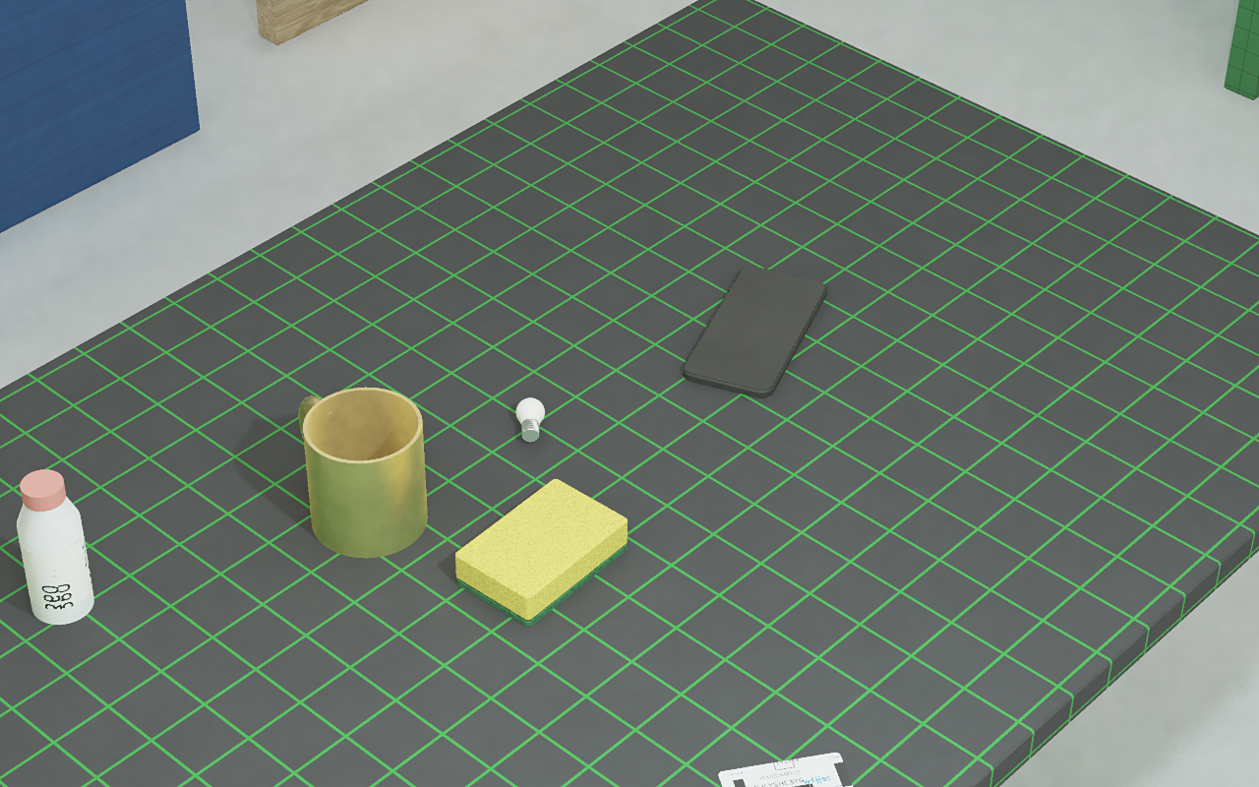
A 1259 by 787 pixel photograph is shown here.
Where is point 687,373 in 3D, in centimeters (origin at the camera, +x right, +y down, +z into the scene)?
(4.6, -1.6, 209.0)

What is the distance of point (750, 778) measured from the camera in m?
1.759

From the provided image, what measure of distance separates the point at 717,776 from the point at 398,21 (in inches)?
89.61

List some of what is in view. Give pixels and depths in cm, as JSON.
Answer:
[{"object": "phone", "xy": [754, 332], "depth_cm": 213.2}, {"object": "bulb", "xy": [530, 418], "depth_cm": 202.7}]

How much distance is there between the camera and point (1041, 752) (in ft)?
8.912

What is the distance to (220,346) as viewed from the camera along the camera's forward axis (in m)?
2.124

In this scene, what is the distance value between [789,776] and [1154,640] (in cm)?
31.7

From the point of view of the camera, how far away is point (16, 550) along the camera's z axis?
76.02 inches

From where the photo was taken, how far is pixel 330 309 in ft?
7.100

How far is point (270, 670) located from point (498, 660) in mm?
161

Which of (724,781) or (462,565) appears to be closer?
(724,781)

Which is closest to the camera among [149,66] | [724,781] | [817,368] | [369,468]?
[724,781]

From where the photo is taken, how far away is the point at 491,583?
1874 mm

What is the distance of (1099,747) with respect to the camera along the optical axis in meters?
2.723

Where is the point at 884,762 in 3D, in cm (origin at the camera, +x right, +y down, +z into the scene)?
(17.4, 25.2, 177.2)

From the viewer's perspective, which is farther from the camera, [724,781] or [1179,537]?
[1179,537]

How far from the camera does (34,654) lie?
184.6 centimetres

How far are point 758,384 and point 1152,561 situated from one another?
34.7 centimetres
